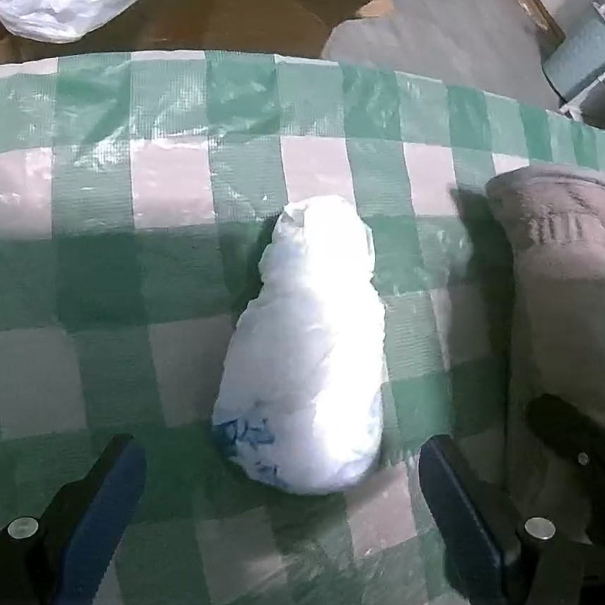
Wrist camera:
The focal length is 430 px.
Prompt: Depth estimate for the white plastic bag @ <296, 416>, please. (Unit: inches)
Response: 4.7 inches

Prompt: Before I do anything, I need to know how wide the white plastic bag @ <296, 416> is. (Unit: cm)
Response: 4.7 centimeters

